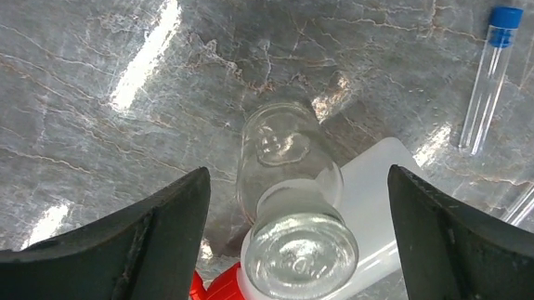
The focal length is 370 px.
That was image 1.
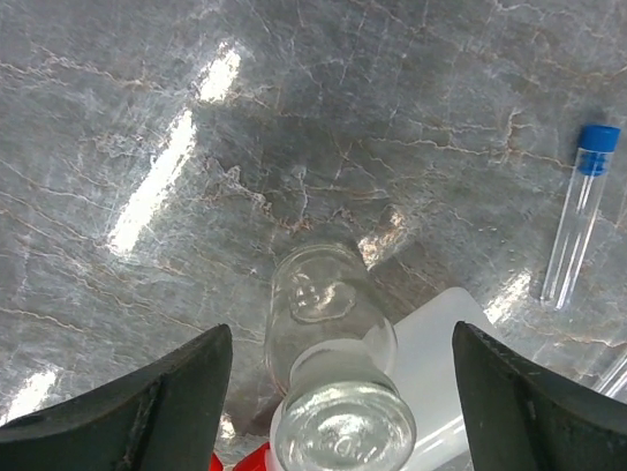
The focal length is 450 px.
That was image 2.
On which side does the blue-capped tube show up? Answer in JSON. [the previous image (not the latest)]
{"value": "right"}

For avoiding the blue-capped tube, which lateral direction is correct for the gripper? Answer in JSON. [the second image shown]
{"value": "left"}

